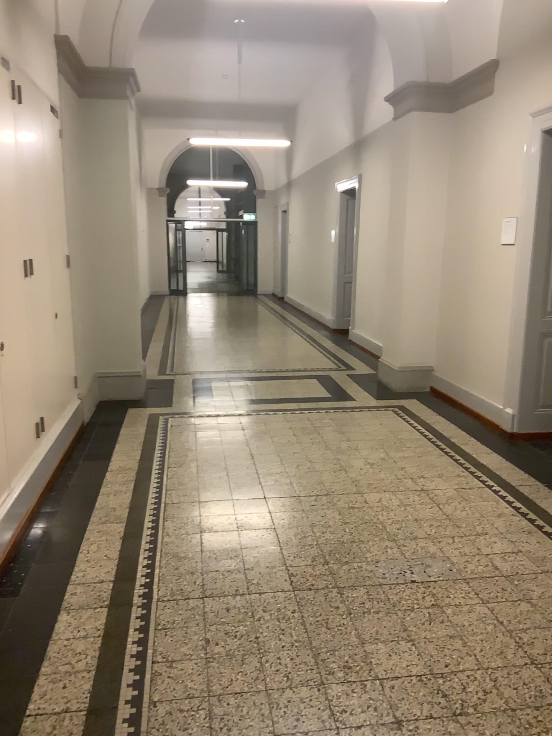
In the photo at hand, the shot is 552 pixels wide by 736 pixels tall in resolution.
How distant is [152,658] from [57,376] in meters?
2.58

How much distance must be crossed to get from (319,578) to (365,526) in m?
0.61

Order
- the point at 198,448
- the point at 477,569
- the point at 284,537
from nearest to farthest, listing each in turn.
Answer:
the point at 477,569 < the point at 284,537 < the point at 198,448

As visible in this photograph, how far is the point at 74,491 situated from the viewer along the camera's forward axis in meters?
3.72

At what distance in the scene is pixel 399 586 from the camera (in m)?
2.76

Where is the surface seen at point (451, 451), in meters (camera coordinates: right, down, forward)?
(1.31, 0.68, 4.52)

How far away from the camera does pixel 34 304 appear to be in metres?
3.62

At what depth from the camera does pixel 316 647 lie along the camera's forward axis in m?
2.35

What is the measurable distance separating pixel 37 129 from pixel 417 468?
331 centimetres

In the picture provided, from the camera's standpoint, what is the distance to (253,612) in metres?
2.56

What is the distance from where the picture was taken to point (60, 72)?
185 inches

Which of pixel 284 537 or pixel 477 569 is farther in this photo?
pixel 284 537

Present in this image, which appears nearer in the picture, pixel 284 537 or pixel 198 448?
pixel 284 537

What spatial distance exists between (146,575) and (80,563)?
348 millimetres

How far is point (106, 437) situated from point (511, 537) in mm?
2943

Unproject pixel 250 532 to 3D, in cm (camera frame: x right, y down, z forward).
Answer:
(-13, 92, 327)

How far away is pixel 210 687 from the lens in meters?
2.13

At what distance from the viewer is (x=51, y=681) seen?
214cm

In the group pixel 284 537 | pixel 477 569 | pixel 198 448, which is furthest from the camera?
pixel 198 448

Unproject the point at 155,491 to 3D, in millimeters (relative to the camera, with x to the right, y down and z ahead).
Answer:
(-735, 810, 3760)

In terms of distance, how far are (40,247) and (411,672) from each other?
123 inches

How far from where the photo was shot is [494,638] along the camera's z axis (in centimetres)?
241
